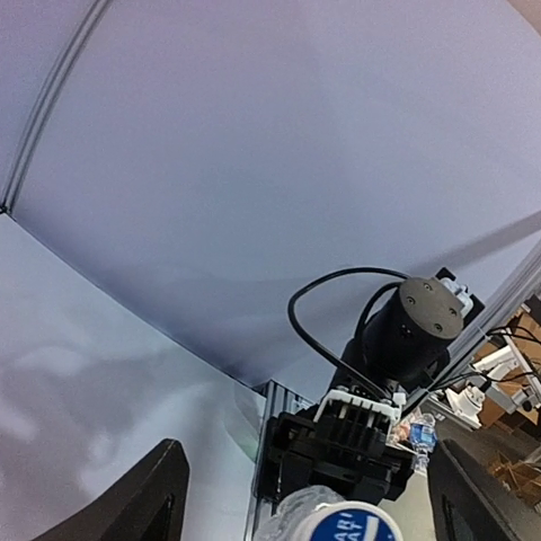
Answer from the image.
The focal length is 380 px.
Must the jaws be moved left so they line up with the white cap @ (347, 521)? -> nope
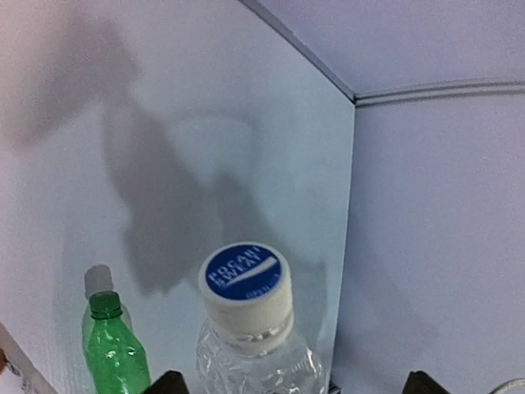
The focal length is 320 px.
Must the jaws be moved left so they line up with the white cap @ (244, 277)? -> yep
